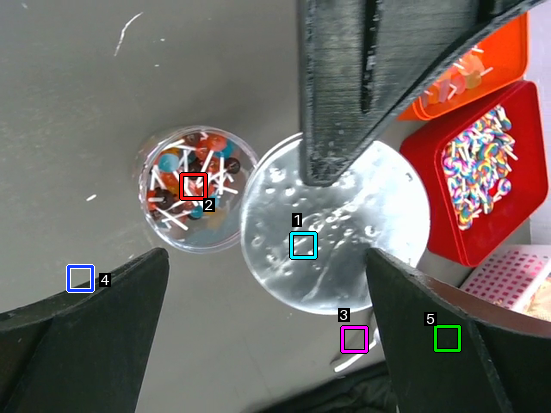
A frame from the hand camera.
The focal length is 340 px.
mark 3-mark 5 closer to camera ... mark 5
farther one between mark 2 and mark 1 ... mark 2
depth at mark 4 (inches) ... 11.3
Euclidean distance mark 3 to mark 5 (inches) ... 15.8
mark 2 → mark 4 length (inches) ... 5.2
